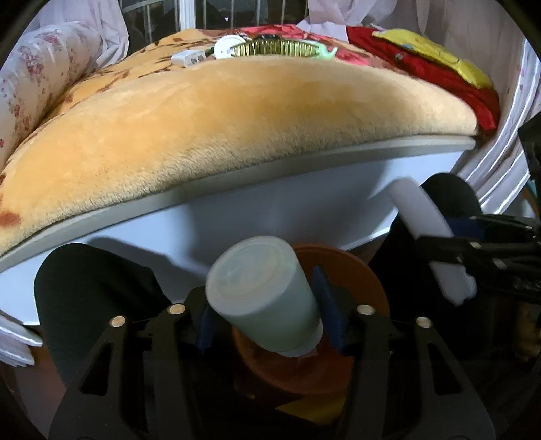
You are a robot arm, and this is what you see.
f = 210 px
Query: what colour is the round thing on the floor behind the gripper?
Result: reddish-brown
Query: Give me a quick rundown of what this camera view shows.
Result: A fisheye view looks across a dark gripper toward a bed with patterned bedding and a few small items on top. A pale cylindrical object is near the gripper, with a round reddish-brown item on the floor behind it. Another black device comes in from the right next to a blurry white object.
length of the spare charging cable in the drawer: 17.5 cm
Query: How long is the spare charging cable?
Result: 17.5 cm
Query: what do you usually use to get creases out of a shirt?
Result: an iron
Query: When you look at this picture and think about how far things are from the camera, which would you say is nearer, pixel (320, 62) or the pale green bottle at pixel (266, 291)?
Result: pale green bottle at pixel (266, 291)
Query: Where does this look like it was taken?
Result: It looks like a bedroom, right beside a bed.
